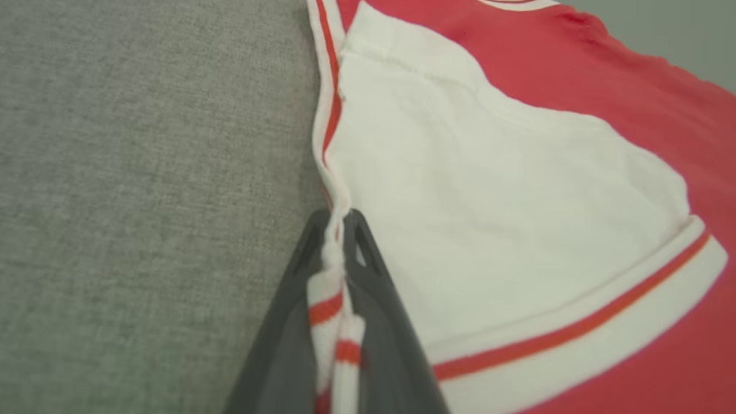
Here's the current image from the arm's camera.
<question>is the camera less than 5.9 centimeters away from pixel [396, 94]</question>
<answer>No.</answer>
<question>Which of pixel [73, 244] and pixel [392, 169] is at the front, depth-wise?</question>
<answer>pixel [73, 244]</answer>
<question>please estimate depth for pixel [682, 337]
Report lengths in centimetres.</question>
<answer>12.1</answer>
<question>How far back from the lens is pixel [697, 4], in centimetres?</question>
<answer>64.6</answer>
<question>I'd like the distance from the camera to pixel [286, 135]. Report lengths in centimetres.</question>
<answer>11.7</answer>
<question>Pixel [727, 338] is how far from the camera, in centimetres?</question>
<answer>12.7</answer>
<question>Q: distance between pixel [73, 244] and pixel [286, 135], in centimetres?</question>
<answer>6.7</answer>
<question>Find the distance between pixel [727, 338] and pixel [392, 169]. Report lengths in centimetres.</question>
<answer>12.4</answer>
